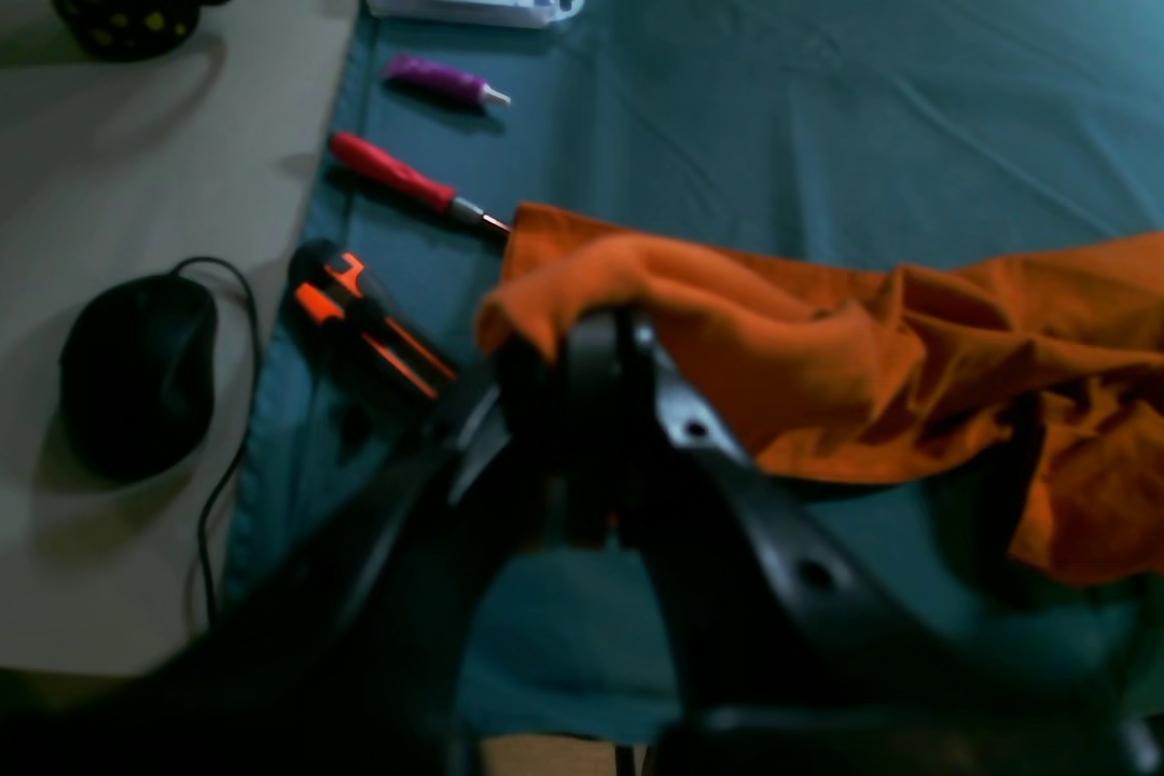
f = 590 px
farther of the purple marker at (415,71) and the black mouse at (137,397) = the purple marker
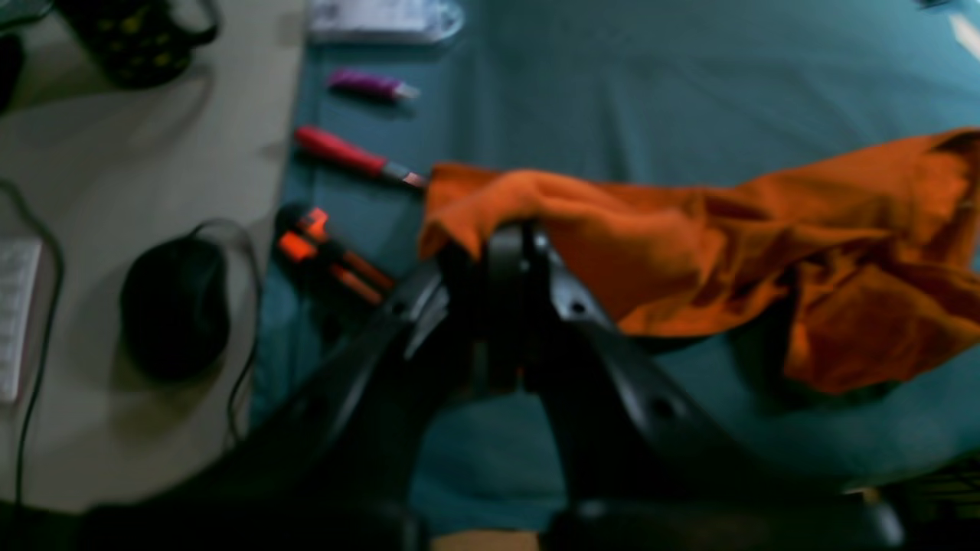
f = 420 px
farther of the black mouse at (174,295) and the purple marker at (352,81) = the purple marker
